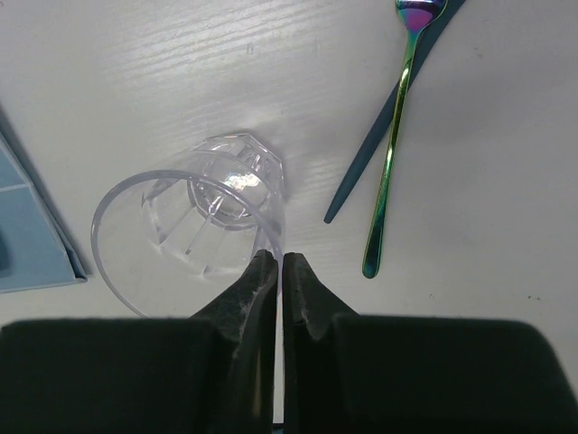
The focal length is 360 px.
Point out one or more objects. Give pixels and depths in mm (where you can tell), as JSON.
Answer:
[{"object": "cup", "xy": [180, 226]}, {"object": "iridescent green utensil", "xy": [386, 176], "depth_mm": 212}, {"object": "dark blue utensil", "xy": [361, 171], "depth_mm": 213}]

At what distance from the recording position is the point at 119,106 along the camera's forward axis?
0.713 feet

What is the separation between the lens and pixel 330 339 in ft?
0.112

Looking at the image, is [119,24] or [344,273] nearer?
[119,24]

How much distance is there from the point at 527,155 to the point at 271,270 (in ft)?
0.559

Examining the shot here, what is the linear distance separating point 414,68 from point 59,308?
13.14 inches

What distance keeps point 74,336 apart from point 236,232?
221mm

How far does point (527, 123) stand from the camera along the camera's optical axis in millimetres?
190

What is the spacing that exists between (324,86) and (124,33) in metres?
0.117

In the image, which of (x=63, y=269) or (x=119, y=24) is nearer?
(x=119, y=24)

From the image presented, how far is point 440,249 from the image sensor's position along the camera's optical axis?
231 mm

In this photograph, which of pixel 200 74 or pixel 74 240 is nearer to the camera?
pixel 200 74

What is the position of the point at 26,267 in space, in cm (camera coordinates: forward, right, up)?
(28.2, -20.9, -4.3)

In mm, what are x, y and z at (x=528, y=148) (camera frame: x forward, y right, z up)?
(196, 135, 37)

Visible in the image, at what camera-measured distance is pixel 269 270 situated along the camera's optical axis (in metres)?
0.117

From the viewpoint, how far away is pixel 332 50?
0.187 m

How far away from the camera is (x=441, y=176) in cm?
21.0

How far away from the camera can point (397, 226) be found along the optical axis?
0.748ft
